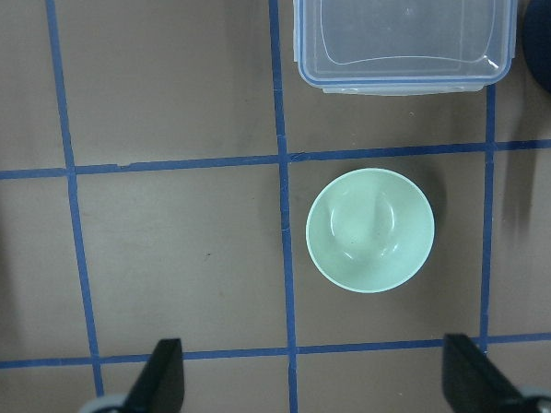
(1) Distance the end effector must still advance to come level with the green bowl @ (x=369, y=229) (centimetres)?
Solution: 34.1 centimetres from the fingertips.
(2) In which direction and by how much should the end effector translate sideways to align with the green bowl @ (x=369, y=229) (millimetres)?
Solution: Approximately 94 millimetres right.
